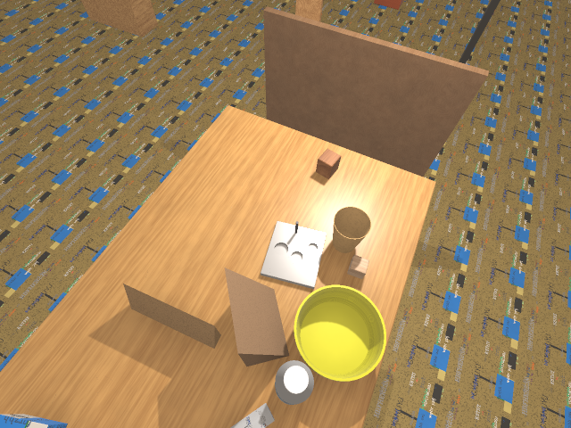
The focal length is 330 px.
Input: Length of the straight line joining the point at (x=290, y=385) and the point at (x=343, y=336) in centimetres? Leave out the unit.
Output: 16.9
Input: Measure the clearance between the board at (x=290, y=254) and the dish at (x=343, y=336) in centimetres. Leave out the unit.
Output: 2.3
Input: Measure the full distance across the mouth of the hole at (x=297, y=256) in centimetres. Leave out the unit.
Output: 2.1
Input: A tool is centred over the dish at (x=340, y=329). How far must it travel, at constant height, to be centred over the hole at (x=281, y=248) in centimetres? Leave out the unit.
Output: 17.6
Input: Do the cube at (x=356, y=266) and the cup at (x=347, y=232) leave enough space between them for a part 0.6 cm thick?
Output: yes
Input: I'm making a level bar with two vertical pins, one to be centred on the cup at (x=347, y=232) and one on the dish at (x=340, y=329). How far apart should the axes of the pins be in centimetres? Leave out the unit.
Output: 17.5
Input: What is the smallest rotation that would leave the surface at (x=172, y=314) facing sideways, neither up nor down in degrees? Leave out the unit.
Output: 17
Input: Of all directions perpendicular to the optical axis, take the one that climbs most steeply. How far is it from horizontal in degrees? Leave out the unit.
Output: 31
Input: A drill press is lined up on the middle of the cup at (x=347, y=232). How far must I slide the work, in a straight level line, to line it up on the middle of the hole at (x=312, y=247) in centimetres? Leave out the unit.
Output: 6.3
